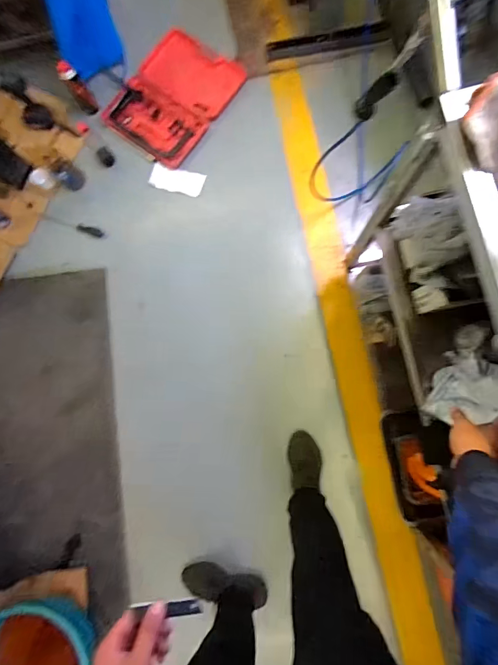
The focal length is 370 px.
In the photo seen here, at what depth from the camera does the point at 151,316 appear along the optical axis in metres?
1.417

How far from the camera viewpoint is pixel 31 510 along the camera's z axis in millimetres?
1415

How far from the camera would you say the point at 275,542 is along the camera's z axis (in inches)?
51.84

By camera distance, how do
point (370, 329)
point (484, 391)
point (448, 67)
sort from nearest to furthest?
point (448, 67)
point (484, 391)
point (370, 329)

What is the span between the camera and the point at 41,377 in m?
1.725

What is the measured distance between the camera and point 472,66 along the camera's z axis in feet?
3.535

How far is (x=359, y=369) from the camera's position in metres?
1.332

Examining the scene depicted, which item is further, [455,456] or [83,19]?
[83,19]

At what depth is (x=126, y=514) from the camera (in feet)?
4.422

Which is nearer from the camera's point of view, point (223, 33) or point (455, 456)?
point (455, 456)

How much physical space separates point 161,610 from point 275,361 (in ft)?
3.242

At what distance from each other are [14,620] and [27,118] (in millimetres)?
2008

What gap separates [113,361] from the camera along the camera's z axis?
141.2 cm

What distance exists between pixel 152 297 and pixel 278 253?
52.6 centimetres

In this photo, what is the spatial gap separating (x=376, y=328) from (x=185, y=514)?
0.953 metres

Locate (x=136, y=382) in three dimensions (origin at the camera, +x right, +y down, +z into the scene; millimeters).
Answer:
(-425, 188, 1404)

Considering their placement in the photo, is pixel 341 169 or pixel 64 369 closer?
pixel 341 169

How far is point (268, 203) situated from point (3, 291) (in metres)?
1.159

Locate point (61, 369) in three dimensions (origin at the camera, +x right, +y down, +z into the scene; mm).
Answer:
(-885, 174, 1766)

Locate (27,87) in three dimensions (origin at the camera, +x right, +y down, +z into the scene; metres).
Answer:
(-0.924, -1.023, 1.526)

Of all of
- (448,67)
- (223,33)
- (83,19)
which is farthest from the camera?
(223,33)

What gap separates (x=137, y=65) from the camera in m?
1.669

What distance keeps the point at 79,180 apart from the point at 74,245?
290 millimetres
